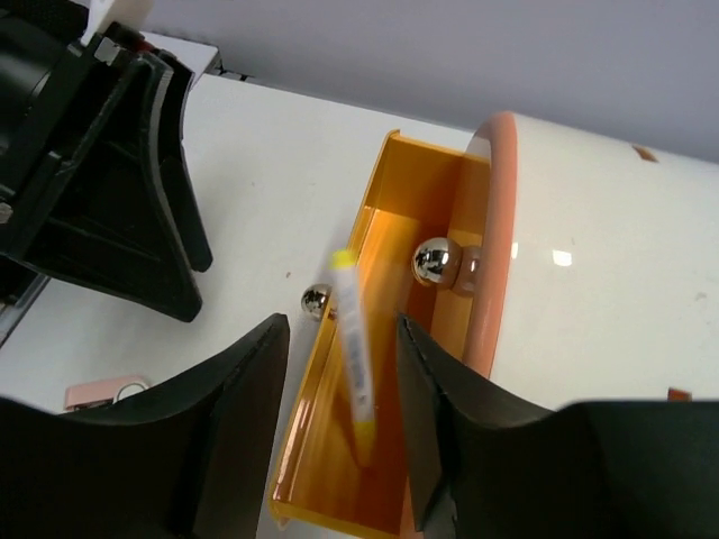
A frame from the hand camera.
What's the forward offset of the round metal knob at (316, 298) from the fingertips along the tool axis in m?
~0.067 m.
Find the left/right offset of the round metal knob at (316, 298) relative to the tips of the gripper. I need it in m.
0.019 m left.
